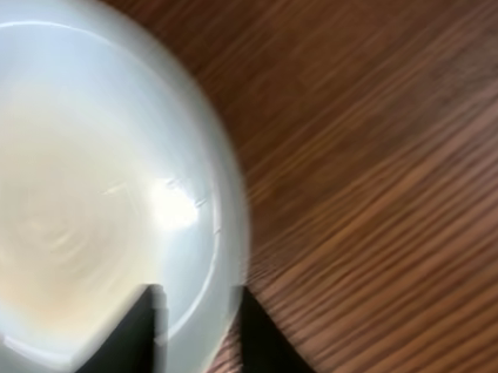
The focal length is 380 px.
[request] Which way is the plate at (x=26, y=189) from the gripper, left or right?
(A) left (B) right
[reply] (A)
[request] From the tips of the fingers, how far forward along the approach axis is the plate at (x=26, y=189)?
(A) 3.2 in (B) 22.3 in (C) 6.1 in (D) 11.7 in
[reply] (A)
